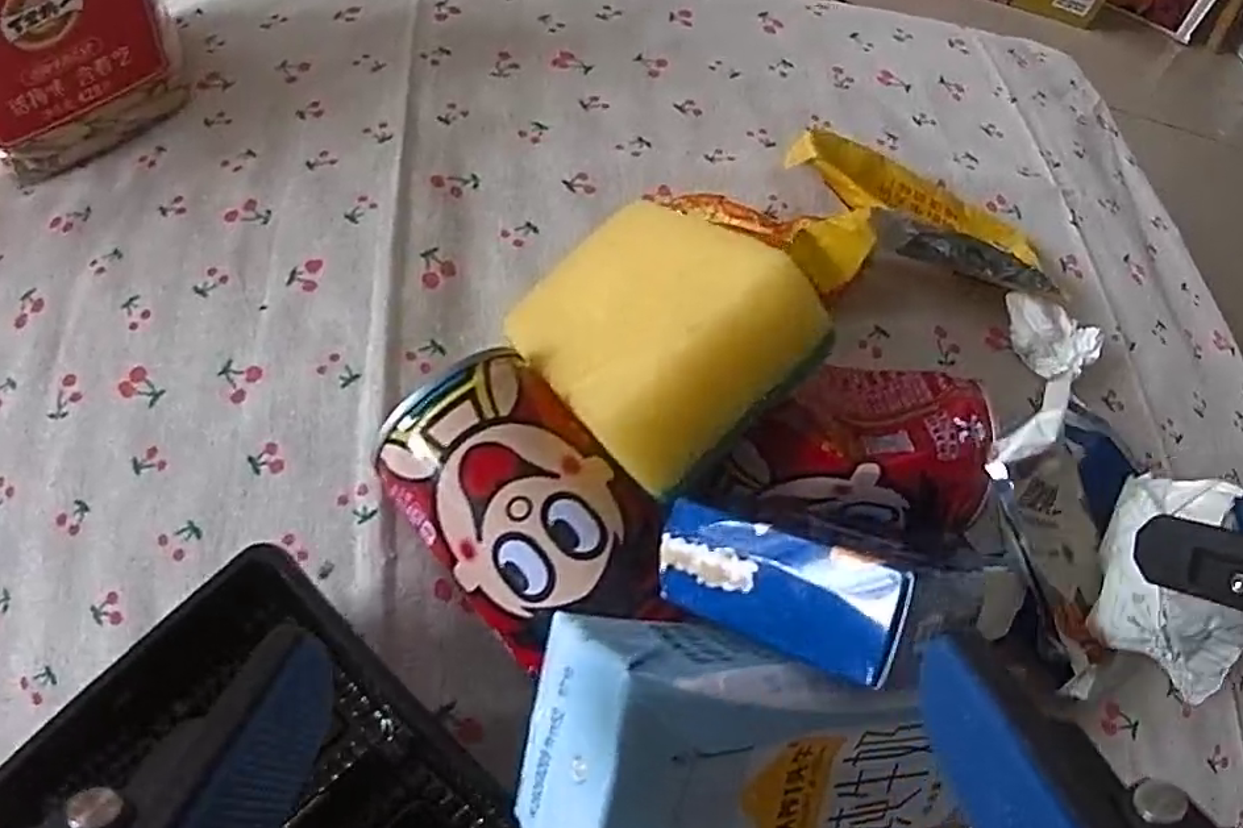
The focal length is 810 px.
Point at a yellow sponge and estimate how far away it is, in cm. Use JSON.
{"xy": [673, 321], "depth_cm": 18.0}
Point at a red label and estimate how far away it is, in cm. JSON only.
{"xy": [59, 37], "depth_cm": 21.4}
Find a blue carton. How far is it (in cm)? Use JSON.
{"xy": [827, 595], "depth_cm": 14.4}
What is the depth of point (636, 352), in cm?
18.1
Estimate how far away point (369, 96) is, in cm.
29.2
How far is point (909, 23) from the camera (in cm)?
37.6
